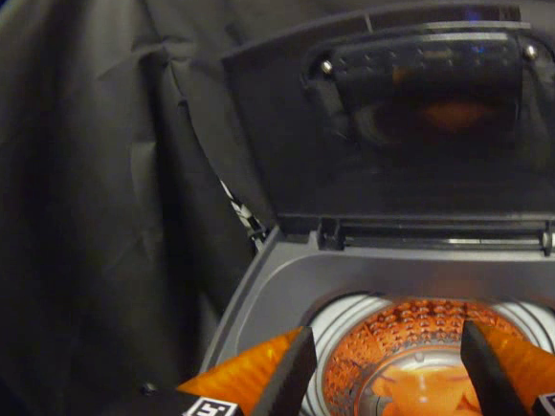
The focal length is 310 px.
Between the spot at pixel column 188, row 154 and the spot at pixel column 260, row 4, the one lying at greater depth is the spot at pixel column 188, row 154.
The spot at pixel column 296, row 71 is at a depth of 25 centimeters.
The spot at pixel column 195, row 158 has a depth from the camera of 72 centimeters.
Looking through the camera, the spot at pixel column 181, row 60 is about 61 centimeters away.
